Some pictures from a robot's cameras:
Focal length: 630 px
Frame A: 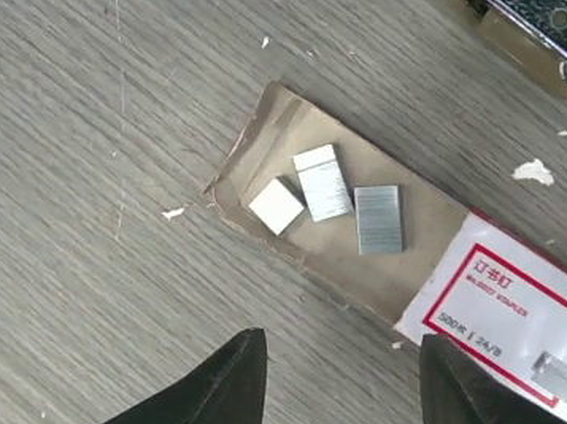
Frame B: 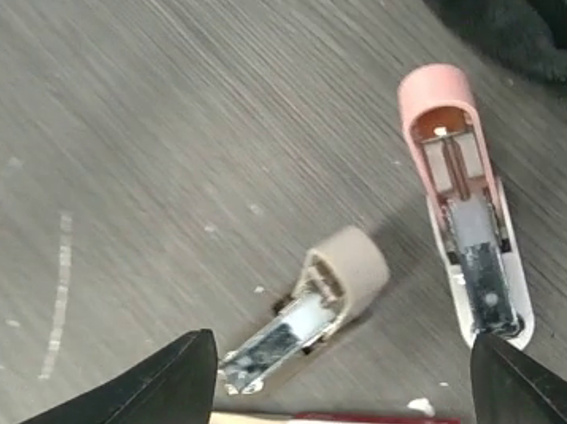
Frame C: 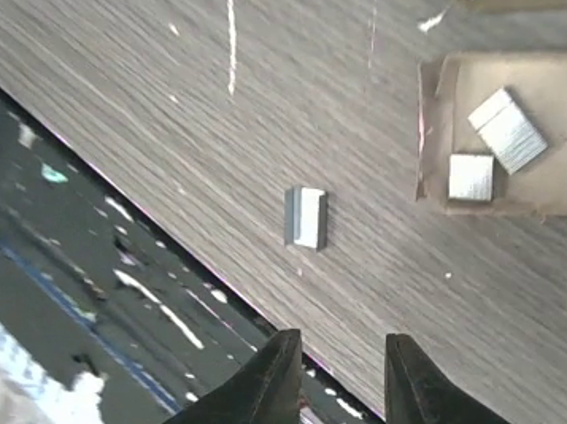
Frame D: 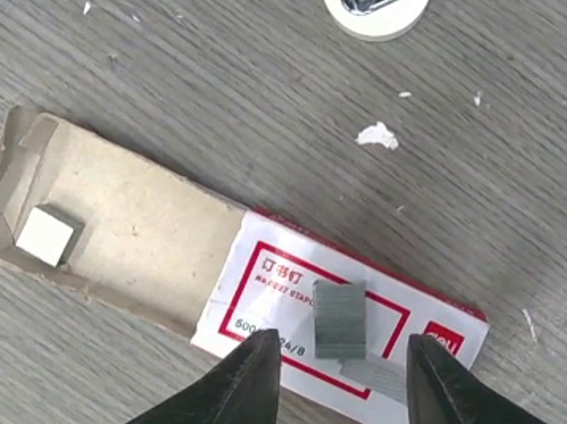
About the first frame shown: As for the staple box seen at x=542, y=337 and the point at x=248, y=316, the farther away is the point at x=248, y=316.
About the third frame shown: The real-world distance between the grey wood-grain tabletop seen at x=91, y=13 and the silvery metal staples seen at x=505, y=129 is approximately 0.161 m.
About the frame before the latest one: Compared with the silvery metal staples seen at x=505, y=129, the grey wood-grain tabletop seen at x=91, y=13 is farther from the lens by 0.085 m.
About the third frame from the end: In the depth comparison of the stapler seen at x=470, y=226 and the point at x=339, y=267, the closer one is the point at x=339, y=267.
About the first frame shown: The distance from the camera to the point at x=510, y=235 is 0.159 m.
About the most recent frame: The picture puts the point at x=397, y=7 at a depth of 0.153 m.
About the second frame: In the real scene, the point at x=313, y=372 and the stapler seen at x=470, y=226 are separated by 0.090 m, point to point.
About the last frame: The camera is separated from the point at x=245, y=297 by 0.160 m.
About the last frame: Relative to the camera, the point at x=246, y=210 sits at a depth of 0.166 m.
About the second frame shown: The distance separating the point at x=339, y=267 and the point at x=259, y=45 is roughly 0.128 m.
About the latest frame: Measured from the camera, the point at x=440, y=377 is 0.106 m away.
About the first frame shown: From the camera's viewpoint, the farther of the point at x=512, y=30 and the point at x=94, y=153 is the point at x=94, y=153.
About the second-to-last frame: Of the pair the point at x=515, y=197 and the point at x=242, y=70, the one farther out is the point at x=242, y=70.
